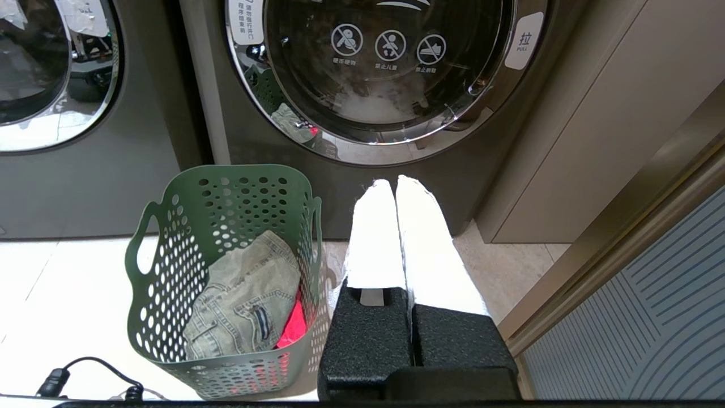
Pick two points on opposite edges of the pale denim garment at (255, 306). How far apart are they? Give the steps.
Real span ≈ 19.2 cm
Endpoints: (206, 285), (287, 320)
Apparent span = √((287 − 206)² + (320 − 285)²) = 88 px
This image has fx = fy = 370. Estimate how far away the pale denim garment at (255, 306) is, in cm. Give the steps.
Depth = focal length × real span / apparent span = 370 × 19.2 / 88 = 80.7 cm
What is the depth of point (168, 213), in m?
0.687
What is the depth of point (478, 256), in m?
1.126
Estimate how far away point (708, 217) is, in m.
0.414
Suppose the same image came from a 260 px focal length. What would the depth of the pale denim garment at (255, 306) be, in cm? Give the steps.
Depth = focal length × real span / apparent span = 260 × 19.2 / 88 = 56.7 cm
